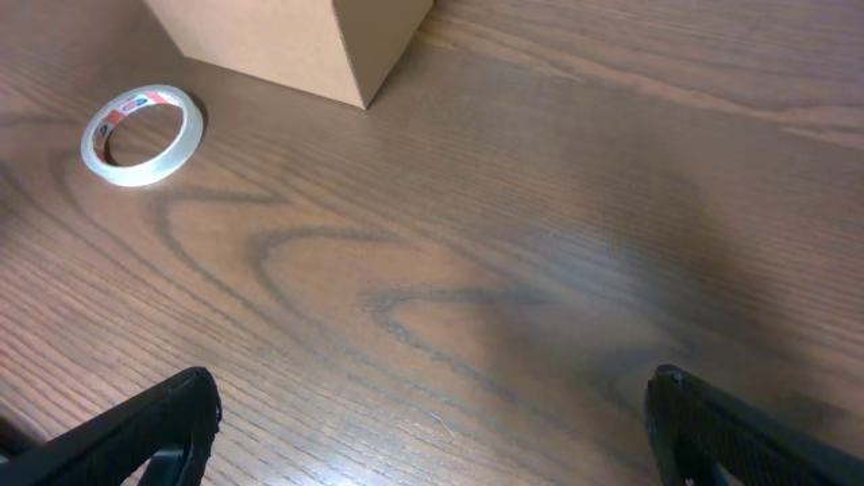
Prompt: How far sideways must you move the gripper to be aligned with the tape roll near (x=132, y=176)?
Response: Just about 22.7cm to the left.

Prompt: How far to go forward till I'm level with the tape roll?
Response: Roughly 24.9cm ahead of the tips.

